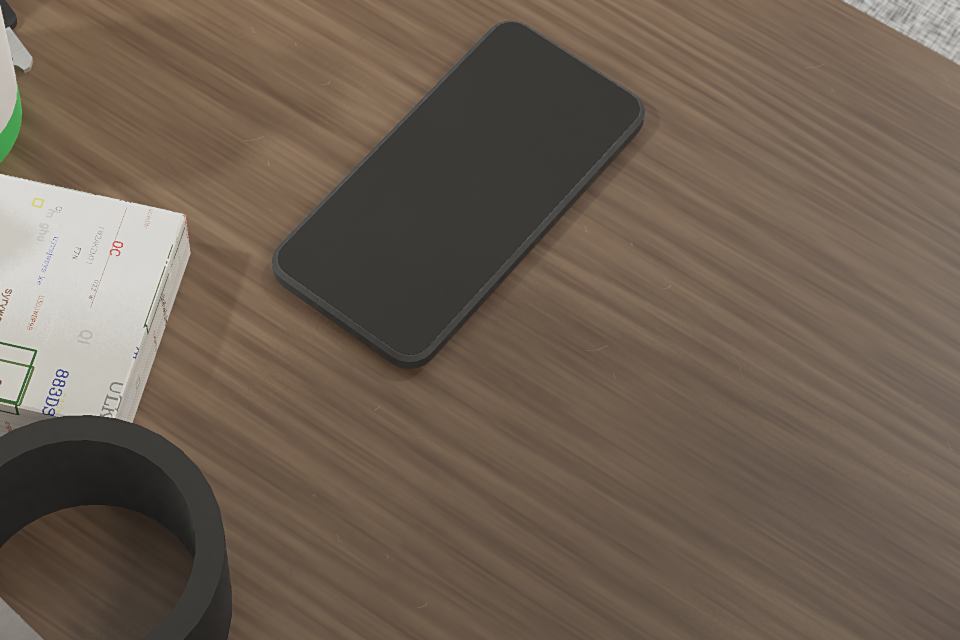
Relative to the camera, pixel x=621, y=521 sits at a depth of eighty-two centimetres.
The scene depth at pixel x=118, y=305 is eighty-three centimetres.
Between pixel x=259, y=605 and the phone seen at x=458, y=193, the distance is seventeen centimetres.
The z-distance from the camera to the phone seen at x=458, y=193 is eighty-eight centimetres.
